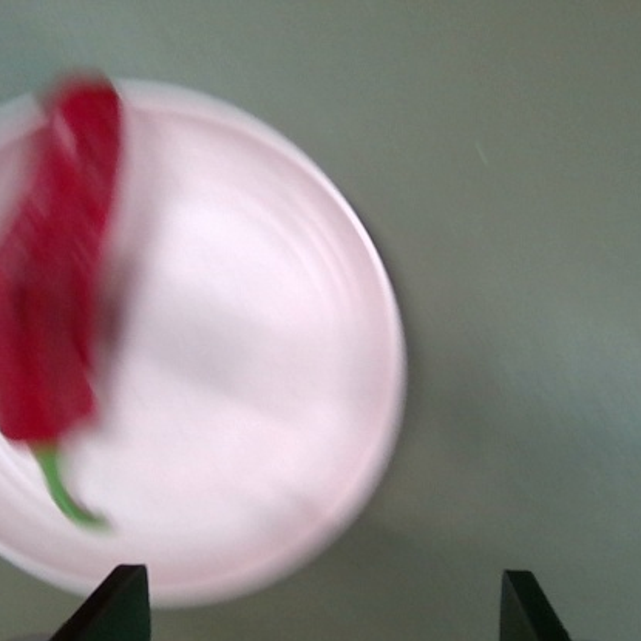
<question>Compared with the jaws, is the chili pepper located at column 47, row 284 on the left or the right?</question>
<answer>left</answer>
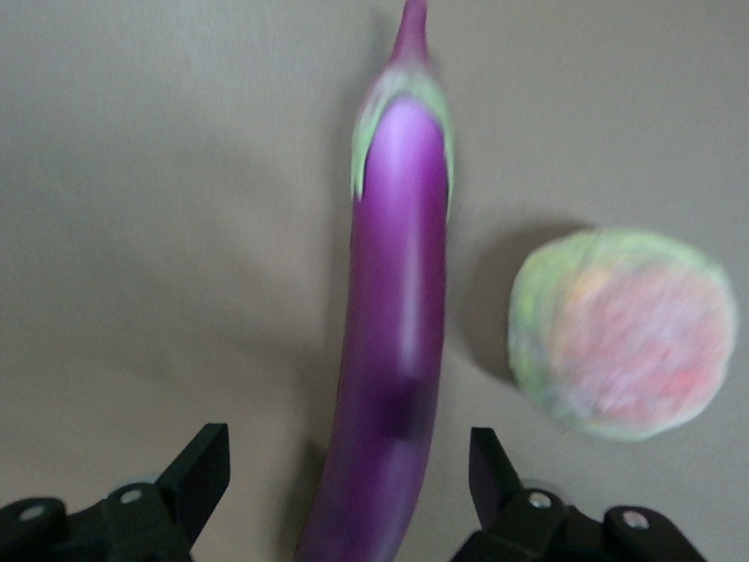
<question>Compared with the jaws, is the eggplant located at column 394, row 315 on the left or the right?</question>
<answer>right</answer>
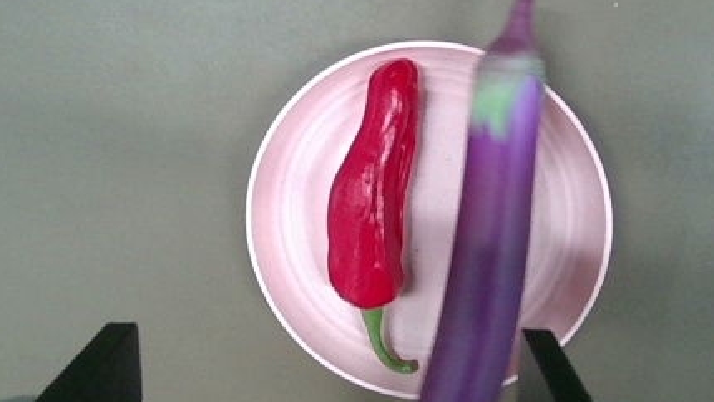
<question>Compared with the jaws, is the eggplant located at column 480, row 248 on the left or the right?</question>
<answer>right</answer>
